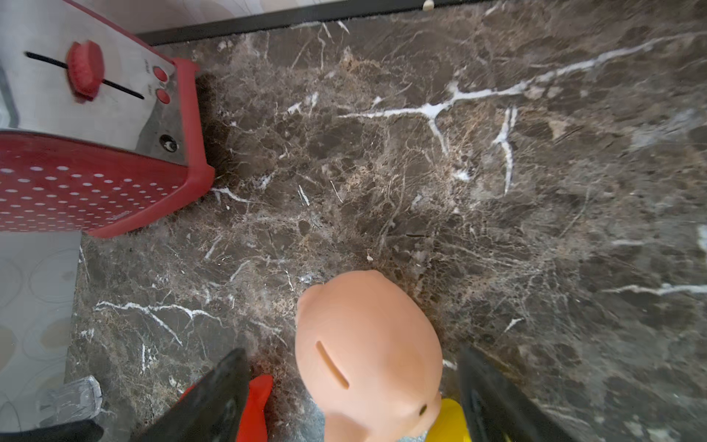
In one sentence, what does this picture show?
A peach-pink piggy bank sits on a dark, veined stone-look countertop near a red and silver toaster, with the dark fingers of a gripper and partly visible red and yellow objects at the bottom.

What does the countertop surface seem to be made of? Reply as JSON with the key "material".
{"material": "marble or marble-look stone"}

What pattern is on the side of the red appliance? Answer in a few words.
White polka dots

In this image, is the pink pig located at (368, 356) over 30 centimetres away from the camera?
no

